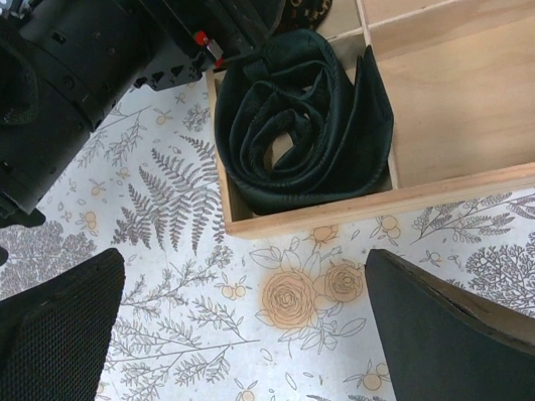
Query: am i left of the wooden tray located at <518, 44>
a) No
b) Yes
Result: b
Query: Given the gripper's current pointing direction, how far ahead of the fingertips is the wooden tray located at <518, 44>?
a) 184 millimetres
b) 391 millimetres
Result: a
